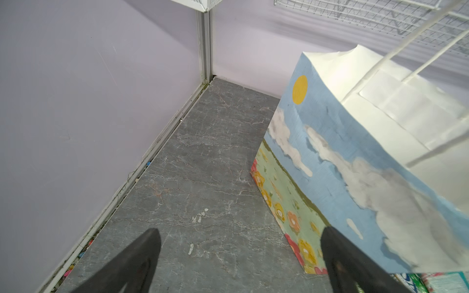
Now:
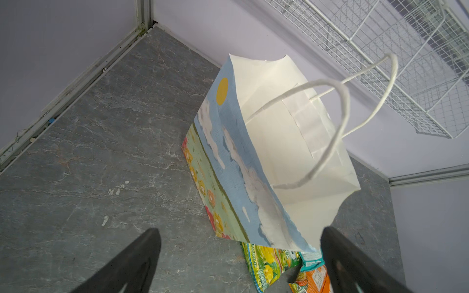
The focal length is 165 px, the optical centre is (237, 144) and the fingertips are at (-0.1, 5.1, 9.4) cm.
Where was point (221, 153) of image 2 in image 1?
[305, 158]
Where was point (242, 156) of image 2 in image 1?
[339, 149]
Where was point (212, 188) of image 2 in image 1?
[295, 207]
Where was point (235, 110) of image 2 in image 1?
[323, 97]
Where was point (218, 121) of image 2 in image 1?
[298, 122]
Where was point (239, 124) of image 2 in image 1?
[332, 110]
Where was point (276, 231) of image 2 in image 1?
[419, 242]
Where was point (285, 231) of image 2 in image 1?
[445, 235]
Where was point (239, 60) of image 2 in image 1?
[313, 55]
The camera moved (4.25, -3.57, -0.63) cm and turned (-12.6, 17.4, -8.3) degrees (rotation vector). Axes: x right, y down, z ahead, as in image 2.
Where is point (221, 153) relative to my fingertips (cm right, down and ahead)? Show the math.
Same point in image 1: (305, 158)
Lens distortion: small
With the camera's turn undone = (305, 158) rotated by (12.6, -17.4, 8.3) degrees = (251, 127)
Shift in x = 251 - 221 = 30 px
Pixels from centre = 251 - 237 = 14 px
Depth = (focal length * move right - pixels from centre * move ahead) / shift = (165 * 4.25 - 14 * (-0.63)) / 30 = (701.25 - (-8.82)) / 30 = 710.07 / 30 = 23.7 cm
Right of the camera = (x - centre x) * depth / focal length = (221 - 237) * 23.7 / 165 = -2.3 cm
Down from the camera = (y - centre y) * depth / focal length = (153 - 144) * 23.7 / 165 = 1.3 cm
From the fingertips = (right, down, depth) - fingertips = (-2.3, 1.3, 23.7) - (-0.1, 5.1, 9.4) = (-2.2, -3.8, 14.3) cm
Between the fingers? no
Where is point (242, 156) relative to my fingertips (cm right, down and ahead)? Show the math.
Same point in image 1: (339, 149)
Lens distortion: small
With the camera's turn undone = (339, 149) rotated by (12.6, -17.4, 8.3) degrees = (281, 124)
Shift in x = 281 - 242 = 39 px
Pixels from centre = 281 - 237 = 44 px
Depth = (focal length * move right - pixels from centre * move ahead) / shift = (165 * 4.25 - 44 * (-0.63)) / 39 = (701.25 - (-27.72)) / 39 = 728.97 / 39 = 18.7 cm
Right of the camera = (x - centre x) * depth / focal length = (242 - 237) * 18.7 / 165 = 0.6 cm
Down from the camera = (y - centre y) * depth / focal length = (156 - 144) * 18.7 / 165 = 1.4 cm
From the fingertips = (right, down, depth) - fingertips = (0.6, 1.4, 18.7) - (-0.1, 5.1, 9.4) = (0.7, -3.7, 9.3) cm
Between the fingers? no
